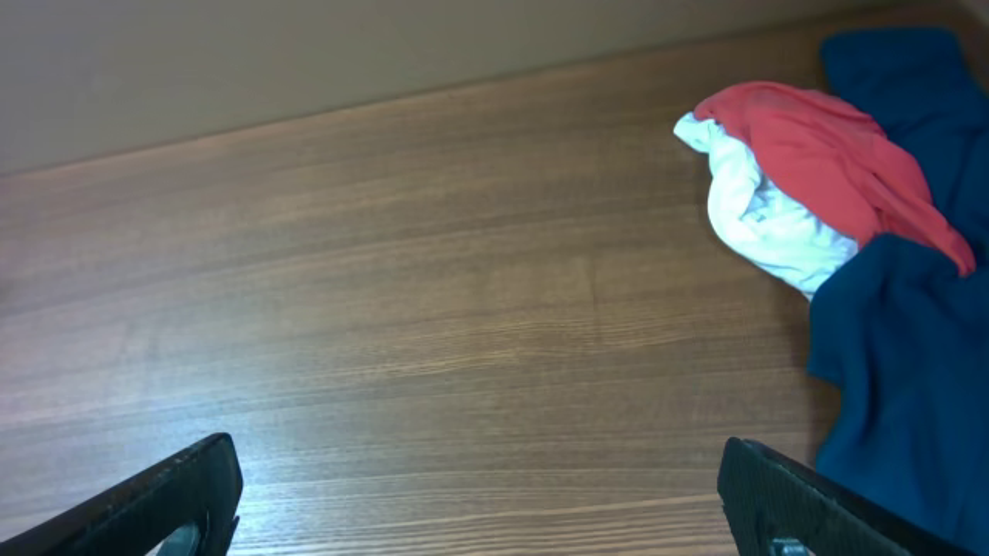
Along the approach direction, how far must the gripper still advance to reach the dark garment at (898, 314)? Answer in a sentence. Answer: Projected onto the approach axis, the distance from the fingertips to the dark garment at (898, 314) comes to 26.3 cm.
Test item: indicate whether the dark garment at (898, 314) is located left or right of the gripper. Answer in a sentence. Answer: With respect to the fingers, the dark garment at (898, 314) is located on the right.
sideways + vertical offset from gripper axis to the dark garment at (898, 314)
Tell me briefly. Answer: Shift 31.0 cm to the right and 11.2 cm down.
